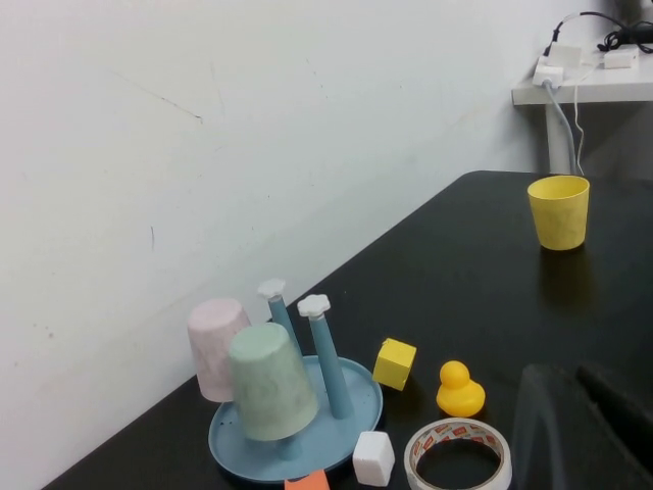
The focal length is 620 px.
Input: If this scene were split into depth-ordered layers for compositing, would the layer for the pale mint-green cup at pixel x=271, y=379 sit below the layer for the yellow cup at pixel x=557, y=210?
[A] no [B] yes
Output: [A]
Input: If I put my fingers on the left side of the yellow cup at pixel x=557, y=210, from the camera's view, are they between the yellow cup at pixel x=557, y=210 and the pale mint-green cup at pixel x=271, y=379?
[A] yes [B] no
Output: [A]
Input: If the two objects switched spots, which would shift right in the camera's view, the pale mint-green cup at pixel x=271, y=379 or the yellow cup at pixel x=557, y=210?
[A] the yellow cup [B] the pale mint-green cup
Output: [B]
Input: Suppose we store range-from-camera for the pale mint-green cup at pixel x=271, y=379 and the yellow cup at pixel x=557, y=210. Which gets the maximum of the two ranges, the yellow cup at pixel x=557, y=210 or the pale mint-green cup at pixel x=271, y=379?
[A] the yellow cup [B] the pale mint-green cup
Output: [A]
